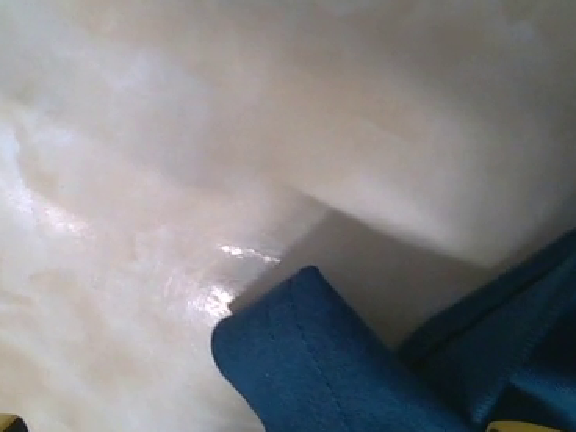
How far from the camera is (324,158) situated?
0.406 feet

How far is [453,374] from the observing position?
11.9 cm

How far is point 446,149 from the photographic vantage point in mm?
119

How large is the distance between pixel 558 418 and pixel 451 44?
7.3 centimetres

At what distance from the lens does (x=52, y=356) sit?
153 millimetres

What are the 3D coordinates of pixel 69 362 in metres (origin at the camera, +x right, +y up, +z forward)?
(-0.055, -0.037, 0.152)

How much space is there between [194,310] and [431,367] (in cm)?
5.3

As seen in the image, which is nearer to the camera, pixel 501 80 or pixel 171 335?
pixel 501 80

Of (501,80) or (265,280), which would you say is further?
(265,280)

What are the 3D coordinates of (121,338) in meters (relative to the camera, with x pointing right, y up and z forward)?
(-0.040, -0.030, 0.147)

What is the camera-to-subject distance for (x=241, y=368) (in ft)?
0.420

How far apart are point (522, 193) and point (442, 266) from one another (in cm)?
2.1

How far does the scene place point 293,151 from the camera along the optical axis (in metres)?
0.124

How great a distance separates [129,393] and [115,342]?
15 millimetres

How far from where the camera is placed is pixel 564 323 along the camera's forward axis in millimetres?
118

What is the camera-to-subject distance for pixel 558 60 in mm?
110

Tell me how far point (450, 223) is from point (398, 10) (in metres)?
0.042

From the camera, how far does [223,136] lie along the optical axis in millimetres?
126

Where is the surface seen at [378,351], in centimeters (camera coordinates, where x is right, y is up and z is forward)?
(1.7, -2.5, 11.6)

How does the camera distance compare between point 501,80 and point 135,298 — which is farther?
point 135,298
